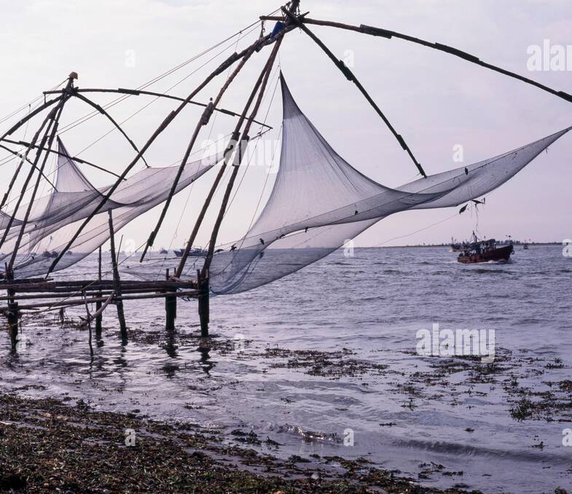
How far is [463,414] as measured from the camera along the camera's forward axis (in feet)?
42.6

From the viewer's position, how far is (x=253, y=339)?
82.5ft

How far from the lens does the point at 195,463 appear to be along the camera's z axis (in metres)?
9.17

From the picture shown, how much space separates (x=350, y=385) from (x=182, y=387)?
11.4ft

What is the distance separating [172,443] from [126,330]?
15.2 m

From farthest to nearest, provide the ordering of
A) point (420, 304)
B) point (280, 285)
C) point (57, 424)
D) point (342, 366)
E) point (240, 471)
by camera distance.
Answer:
point (280, 285) > point (420, 304) > point (342, 366) > point (57, 424) > point (240, 471)

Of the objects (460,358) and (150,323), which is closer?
(460,358)

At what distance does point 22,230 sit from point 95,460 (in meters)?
11.8

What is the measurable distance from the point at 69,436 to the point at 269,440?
2.80 m

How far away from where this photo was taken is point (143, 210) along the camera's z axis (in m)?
18.6

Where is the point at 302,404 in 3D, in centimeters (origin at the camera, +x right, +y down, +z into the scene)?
(29, 283, 1390)

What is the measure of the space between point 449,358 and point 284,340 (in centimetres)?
666

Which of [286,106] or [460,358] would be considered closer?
[286,106]

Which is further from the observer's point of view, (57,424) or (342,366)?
(342,366)

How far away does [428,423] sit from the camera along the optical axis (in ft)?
40.4

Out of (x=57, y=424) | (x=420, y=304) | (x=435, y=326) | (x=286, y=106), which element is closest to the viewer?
(x=57, y=424)

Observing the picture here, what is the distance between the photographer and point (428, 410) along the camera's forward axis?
1330cm

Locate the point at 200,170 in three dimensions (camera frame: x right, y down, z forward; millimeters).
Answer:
(-2027, -1825, 17664)

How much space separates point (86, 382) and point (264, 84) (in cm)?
762

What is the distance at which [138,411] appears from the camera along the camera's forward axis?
12984 millimetres

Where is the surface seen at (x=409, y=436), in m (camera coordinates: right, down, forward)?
(1.81, 2.79, 11.51)

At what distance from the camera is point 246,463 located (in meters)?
9.50

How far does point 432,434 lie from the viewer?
456 inches
